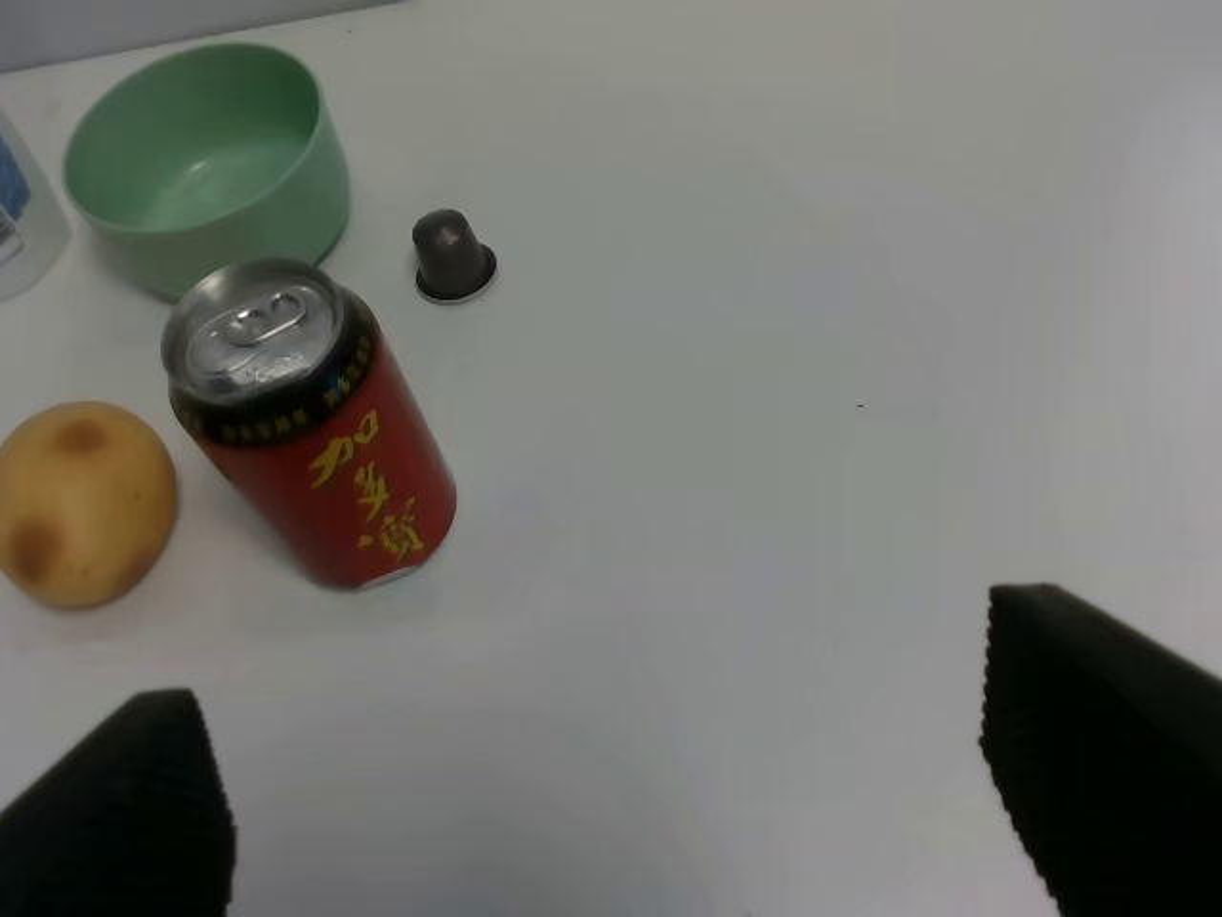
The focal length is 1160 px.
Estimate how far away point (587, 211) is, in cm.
52.3
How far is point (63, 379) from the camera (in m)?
0.500
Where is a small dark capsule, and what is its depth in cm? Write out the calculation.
Location: (455, 255)
Edge pixels: (418, 222), (473, 293)
Apparent span = sqrt((473 - 418)^2 + (293 - 222)^2) = 90 px
Real span: about 3.7 cm
Distance = focal length * real span / apparent span = 1160 * 3.7 / 90 = 47.7 cm
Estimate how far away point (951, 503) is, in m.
0.408
